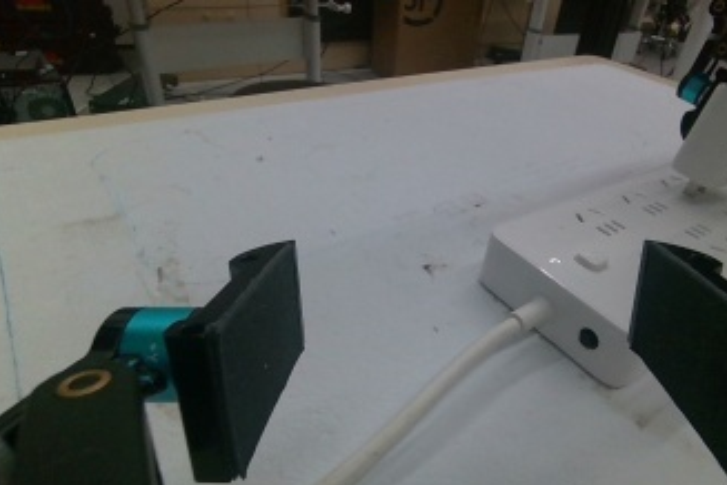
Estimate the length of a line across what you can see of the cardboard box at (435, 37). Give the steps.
Physical size ≈ 57.2 cm
Edge pixels: (374, 37), (476, 37)
Apparent size = 476 − 374 = 102 px
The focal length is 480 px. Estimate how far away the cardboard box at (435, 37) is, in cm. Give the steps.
Depth = focal length × physical size ÷ apparent size = 480 × 57.2 ÷ 102 = 269.2 cm
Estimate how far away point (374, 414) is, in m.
0.176
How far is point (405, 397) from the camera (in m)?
0.184
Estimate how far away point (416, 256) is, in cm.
25.5
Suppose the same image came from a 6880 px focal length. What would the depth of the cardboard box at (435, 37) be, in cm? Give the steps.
Depth = focal length × physical size ÷ apparent size = 6880 × 57.2 ÷ 102 = 3858.2 cm
